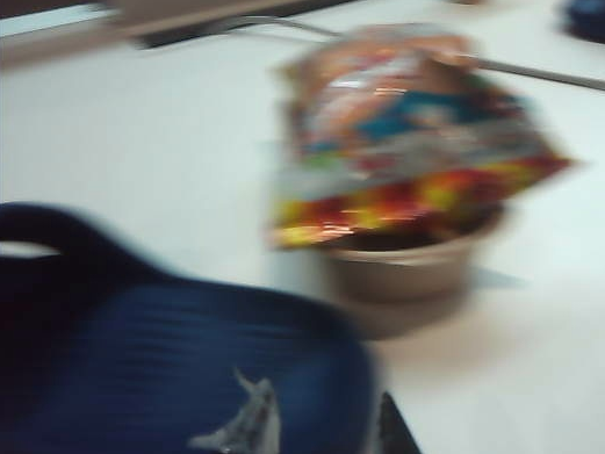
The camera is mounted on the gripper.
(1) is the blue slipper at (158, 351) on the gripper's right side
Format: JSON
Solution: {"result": false}
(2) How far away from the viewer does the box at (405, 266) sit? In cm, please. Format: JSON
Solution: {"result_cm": 23.5}
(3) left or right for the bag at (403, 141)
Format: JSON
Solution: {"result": "right"}
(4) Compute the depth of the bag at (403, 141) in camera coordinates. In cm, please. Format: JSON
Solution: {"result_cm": 23.6}
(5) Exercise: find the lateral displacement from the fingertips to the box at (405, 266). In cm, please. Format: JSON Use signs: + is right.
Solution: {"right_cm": 2.1}
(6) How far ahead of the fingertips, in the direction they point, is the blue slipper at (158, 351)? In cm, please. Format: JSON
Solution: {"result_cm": 9.9}
